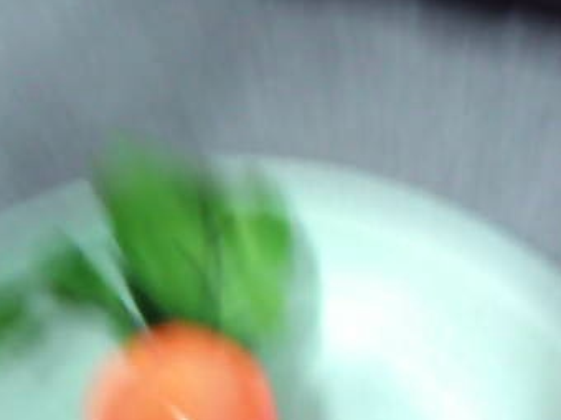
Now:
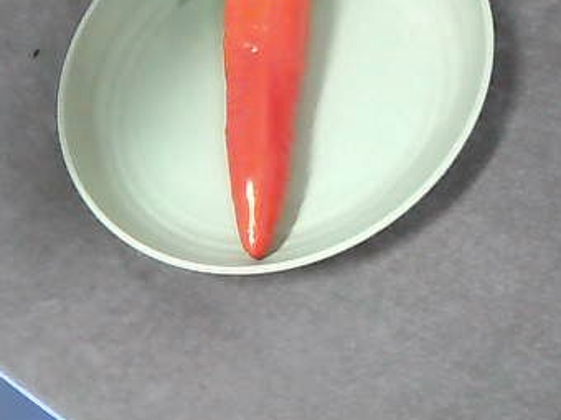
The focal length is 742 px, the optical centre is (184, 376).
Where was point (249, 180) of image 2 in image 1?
out of view
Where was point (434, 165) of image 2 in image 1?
out of view
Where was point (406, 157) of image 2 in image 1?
out of view
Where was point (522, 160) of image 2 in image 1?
out of view
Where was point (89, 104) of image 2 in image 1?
out of view
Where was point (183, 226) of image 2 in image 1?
out of view
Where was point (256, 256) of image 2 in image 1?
out of view
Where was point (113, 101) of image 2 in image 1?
out of view
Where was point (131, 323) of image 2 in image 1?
out of view
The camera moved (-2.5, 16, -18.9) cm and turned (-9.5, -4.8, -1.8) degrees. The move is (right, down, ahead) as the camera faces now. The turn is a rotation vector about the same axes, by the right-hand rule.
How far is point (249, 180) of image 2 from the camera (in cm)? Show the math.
In image 1: out of view, so can't triangulate
Depth by eye: about 32.5 cm
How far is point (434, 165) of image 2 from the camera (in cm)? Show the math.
In image 1: out of view, so can't triangulate
Depth by eye: about 30.8 cm
